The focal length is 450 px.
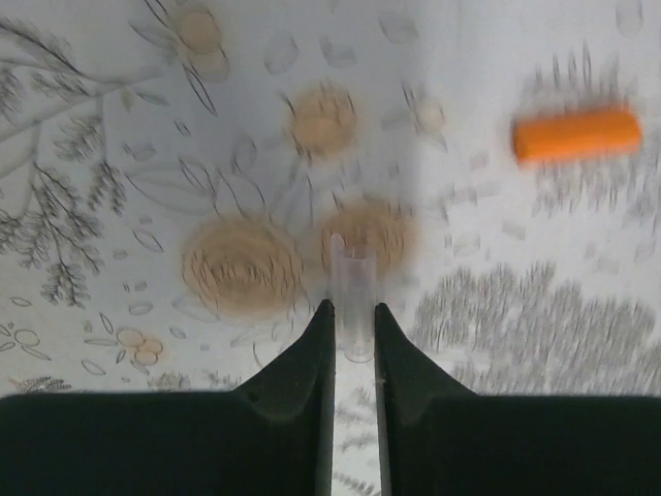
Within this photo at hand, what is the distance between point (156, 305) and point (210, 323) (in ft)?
0.062

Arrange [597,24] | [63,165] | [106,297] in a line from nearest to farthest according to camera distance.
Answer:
[597,24] < [63,165] < [106,297]

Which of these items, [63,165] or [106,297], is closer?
[63,165]

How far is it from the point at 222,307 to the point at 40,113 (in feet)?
0.251

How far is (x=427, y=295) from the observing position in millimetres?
150

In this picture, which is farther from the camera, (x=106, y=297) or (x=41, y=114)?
(x=106, y=297)

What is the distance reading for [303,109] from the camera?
0.122 meters

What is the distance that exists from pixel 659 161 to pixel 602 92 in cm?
3.0

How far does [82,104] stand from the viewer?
125mm

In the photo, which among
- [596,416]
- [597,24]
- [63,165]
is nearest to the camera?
[596,416]

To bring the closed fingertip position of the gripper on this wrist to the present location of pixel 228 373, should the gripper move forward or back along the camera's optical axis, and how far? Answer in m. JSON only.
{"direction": "forward", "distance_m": 0.022}

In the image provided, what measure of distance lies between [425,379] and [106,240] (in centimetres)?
11.2

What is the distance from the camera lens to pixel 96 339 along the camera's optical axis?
165 millimetres

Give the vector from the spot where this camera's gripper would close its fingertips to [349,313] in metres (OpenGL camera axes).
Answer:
(-0.003, -0.002, -0.005)

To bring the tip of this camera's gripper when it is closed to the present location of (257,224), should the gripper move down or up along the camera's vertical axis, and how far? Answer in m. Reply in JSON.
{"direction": "up", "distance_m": 0.027}

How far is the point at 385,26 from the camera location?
0.111 metres

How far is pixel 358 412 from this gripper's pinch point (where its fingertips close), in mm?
55

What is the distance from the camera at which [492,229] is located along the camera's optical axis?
0.449ft

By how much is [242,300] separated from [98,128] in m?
0.067

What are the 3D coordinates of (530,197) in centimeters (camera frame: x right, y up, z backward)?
(6.1, 1.5, -13.1)

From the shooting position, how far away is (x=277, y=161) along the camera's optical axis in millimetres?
130

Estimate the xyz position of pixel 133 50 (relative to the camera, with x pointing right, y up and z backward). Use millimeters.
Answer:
(-50, 51, -118)

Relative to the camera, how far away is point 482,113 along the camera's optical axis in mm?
120

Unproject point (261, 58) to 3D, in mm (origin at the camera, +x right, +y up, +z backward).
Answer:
(-18, 49, -117)

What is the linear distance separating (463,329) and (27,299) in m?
0.151

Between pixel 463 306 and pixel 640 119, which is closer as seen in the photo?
pixel 640 119

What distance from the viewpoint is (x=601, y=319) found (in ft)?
0.497
